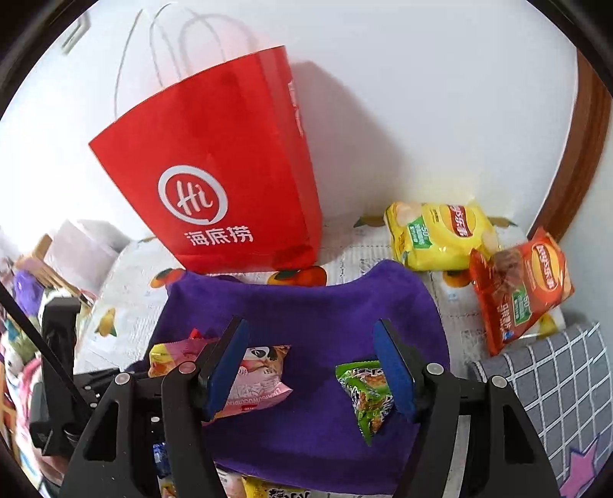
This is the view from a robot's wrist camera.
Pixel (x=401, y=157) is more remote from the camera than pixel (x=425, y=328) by 8.6 cm.
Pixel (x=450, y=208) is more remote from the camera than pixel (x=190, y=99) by 15.0 cm.
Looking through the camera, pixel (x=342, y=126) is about 26.8 cm away.
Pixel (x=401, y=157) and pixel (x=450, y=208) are 10.1 cm apart.
